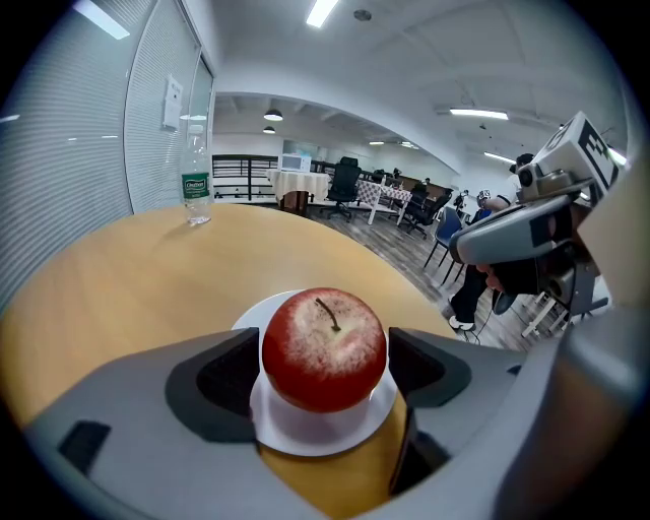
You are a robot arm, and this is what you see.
Okay, pixel (401, 266) versus pixel (351, 178): which one's closer to the camera? Answer: pixel (401, 266)
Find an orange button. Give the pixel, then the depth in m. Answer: I don't see the orange button anywhere in the frame.
Where in the image do you see a red apple, and how far from the camera (in m)? Answer: (326, 349), 0.08 meters
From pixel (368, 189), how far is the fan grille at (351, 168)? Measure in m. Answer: No fan grille in view, so I can't say.
